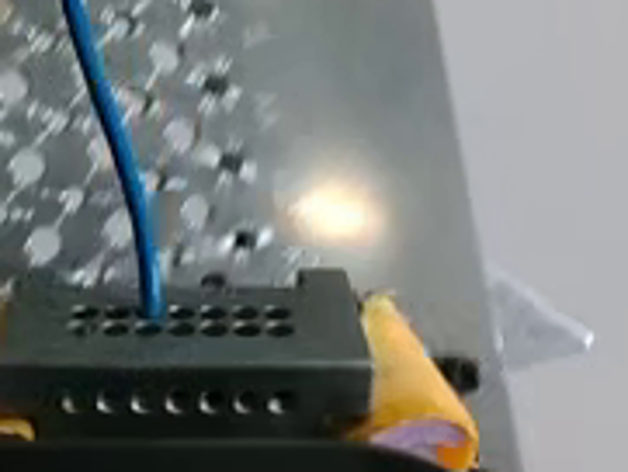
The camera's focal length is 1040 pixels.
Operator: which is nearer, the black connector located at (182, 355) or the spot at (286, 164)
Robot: The black connector located at (182, 355)
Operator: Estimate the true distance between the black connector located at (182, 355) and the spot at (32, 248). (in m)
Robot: About 0.154 m
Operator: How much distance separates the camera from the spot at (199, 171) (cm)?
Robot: About 26.2 cm
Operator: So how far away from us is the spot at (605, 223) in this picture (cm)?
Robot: About 31.2 cm
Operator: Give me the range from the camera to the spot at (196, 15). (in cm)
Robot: About 26.1 cm
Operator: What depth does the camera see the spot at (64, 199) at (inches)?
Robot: About 10.0 in
